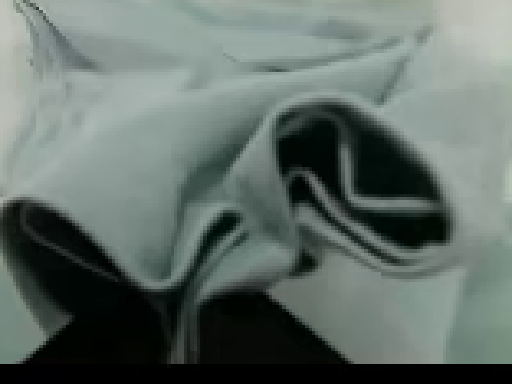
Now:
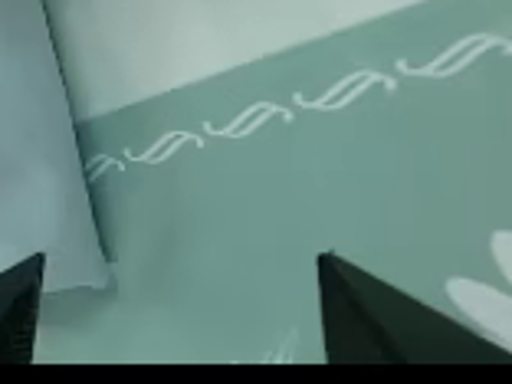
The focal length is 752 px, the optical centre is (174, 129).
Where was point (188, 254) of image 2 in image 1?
[461, 295]
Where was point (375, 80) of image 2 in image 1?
out of view
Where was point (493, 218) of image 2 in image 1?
out of view
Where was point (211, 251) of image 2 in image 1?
[481, 297]
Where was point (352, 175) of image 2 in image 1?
out of view
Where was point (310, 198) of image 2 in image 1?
out of view
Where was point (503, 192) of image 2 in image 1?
out of view
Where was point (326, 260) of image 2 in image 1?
on the gripper
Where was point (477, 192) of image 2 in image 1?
out of view
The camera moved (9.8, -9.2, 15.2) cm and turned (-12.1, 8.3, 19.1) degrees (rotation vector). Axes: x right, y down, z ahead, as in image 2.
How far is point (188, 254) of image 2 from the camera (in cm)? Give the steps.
Match in image 1: (461, 295)
Lens distortion: small
With the camera's turn undone = (461, 295) rotated by (12.1, -8.3, -19.1) degrees = (351, 53)
Parallax in y = 53 - 254 = -201 px
Pixels from centre = 53 - 129 = -76 px
Depth = (focal length · move down - pixels from centre · move ahead) / parallax = (752 · (-9.2) - (-76) · 15.2) / (-201) = (-6918.4 - (-1155.2)) / (-201) = -5763.2 / (-201) = 28.7 cm
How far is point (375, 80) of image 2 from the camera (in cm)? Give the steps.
Match in image 1: out of view, so can't triangulate
Depth ≈ 23.8 cm
